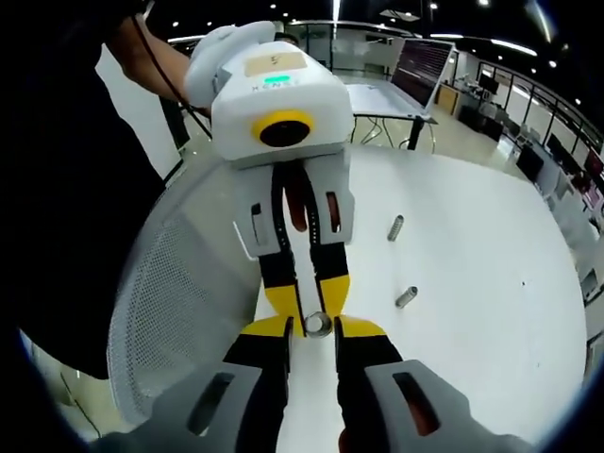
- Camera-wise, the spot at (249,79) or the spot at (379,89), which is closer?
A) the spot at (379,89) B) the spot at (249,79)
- B) the spot at (249,79)
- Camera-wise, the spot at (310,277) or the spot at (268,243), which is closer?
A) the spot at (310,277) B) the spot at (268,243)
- B) the spot at (268,243)
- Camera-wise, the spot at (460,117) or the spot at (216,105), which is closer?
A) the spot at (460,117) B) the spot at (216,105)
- B) the spot at (216,105)
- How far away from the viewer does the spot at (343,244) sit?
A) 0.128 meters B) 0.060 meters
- A) 0.128 meters
